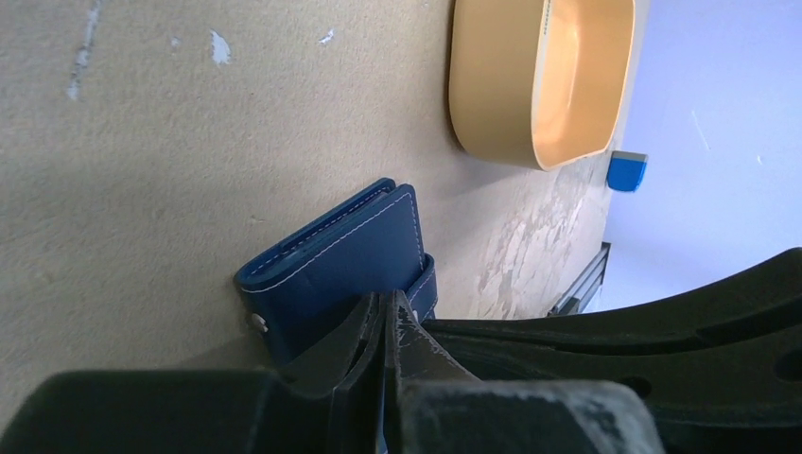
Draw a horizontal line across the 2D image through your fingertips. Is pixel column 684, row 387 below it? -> Yes.
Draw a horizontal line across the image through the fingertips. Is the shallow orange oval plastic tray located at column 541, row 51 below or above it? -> Above.
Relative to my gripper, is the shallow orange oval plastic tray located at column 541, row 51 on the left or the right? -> Right.
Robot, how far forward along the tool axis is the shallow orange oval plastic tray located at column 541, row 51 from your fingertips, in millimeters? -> 71 millimeters.
